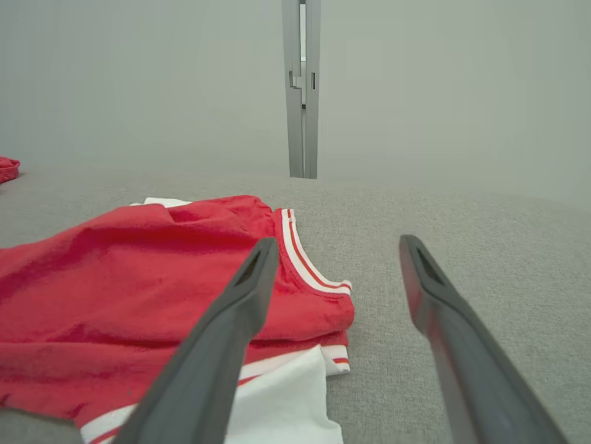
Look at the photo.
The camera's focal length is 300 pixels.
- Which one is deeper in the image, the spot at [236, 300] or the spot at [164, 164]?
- the spot at [164, 164]
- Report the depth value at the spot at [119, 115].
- 33.9 in
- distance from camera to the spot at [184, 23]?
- 27.8 in
